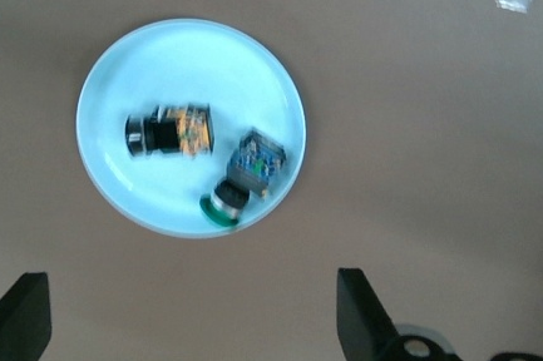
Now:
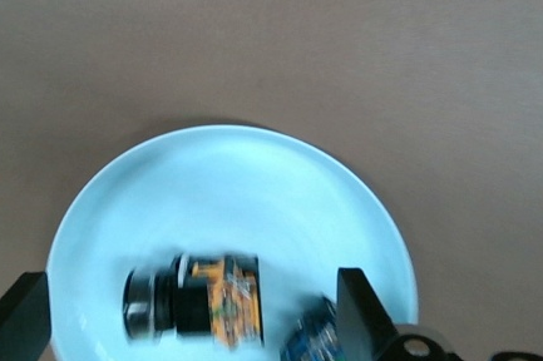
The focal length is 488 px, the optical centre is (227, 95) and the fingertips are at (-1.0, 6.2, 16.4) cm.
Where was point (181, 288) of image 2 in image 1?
[160, 123]
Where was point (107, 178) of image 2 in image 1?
[109, 58]
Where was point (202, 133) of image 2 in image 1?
[169, 25]
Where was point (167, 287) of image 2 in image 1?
[151, 123]
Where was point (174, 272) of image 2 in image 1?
[155, 114]
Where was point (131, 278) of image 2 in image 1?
[129, 119]
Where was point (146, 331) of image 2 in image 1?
[141, 151]
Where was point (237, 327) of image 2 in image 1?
[196, 145]
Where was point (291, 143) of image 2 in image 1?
[227, 31]
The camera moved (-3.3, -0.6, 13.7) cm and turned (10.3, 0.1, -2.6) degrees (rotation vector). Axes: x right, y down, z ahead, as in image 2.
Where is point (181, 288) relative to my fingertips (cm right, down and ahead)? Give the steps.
Same point in image 1: (160, 123)
Lens distortion: small
Corrected for the turn = (160, 123) rotated by (-10.3, -0.1, 2.6) degrees = (154, 210)
Disparity in y = 210 - 288 = -78 px
Pixels from centre = 210 - 95 = 115 px
Depth = (focal length * move down - pixels from centre * move ahead) / disparity = (488 * (-0.6) - 115 * 13.7) / (-78) = (-292.8 - 1575.5) / (-78) = -1868.3 / (-78) = 24.0 cm
Right of the camera = (x - centre x) * depth / focal length = (181 - 227) * 24.0 / 488 = -2.3 cm
Down from the camera = (y - centre y) * depth / focal length = (288 - 95) * 24.0 / 488 = 9.5 cm
Offset = (right, down, depth) - fingertips = (-2.3, 9.5, 24.0) - (-1.0, 6.2, 16.4) = (-1.3, 3.3, 7.6) cm
Between the fingers? no
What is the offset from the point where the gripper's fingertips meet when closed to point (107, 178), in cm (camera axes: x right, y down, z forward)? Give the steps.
Same point in image 1: (109, 58)
Lens distortion: small
Corrected for the turn = (109, 58) rotated by (-10.3, -0.1, 2.6) degrees = (108, 141)
Disparity in y = 141 - 178 = -37 px
Pixels from centre = 141 - 95 = 46 px
Depth = (focal length * move down - pixels from centre * move ahead) / disparity = (488 * (-0.6) - 46 * 13.7) / (-37) = (-292.8 - 630.2) / (-37) = -923 / (-37) = 24.9 cm
Right of the camera = (x - centre x) * depth / focal length = (107 - 227) * 24.9 / 488 = -6.1 cm
Down from the camera = (y - centre y) * depth / focal length = (178 - 95) * 24.9 / 488 = 4.2 cm
Offset = (right, down, depth) - fingertips = (-6.1, 4.2, 24.9) - (-1.0, 6.2, 16.4) = (-5.1, -2.0, 8.5) cm
Between the fingers? no
